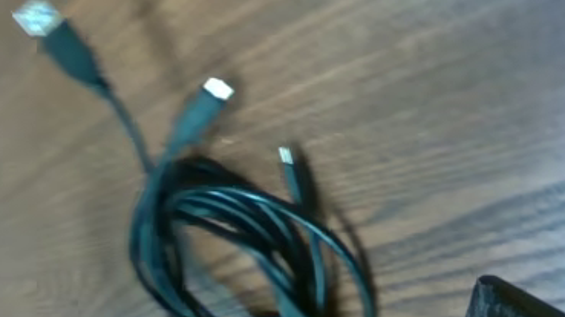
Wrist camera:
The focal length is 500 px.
Q1. Depth of pixel [276, 160] minus depth of pixel [348, 40]?
A) 0.9in
B) 1.8in
A1. B) 1.8in

Q2. Depth of pixel [51, 179] minus depth of pixel [441, 153]?
A) 4.3in
B) 7.9in
A2. B) 7.9in

Q3. Please tell me the depth of pixel [480, 124] as seen from the camera.
A) 1.4in
B) 6.3in
C) 2.3in
D) 3.8in
A3. B) 6.3in

Q4. At what distance from the camera does pixel [483, 147] appear?
A) 6.4in
B) 4.3in
C) 2.9in
A4. A) 6.4in

Q5. What's the depth to pixel [359, 114]?
A) 20.4in
B) 12.2in
C) 34.1in
D) 7.3in
A5. D) 7.3in

Q6. how far is it pixel [359, 114] to pixel [348, 40]
A) 1.1in
B) 0.5in
A6. A) 1.1in

Q7. Calculate the distance from pixel [441, 153] to pixel [276, 160].
A) 0.7in
B) 5.7in
C) 1.5in
D) 2.9in
A7. D) 2.9in

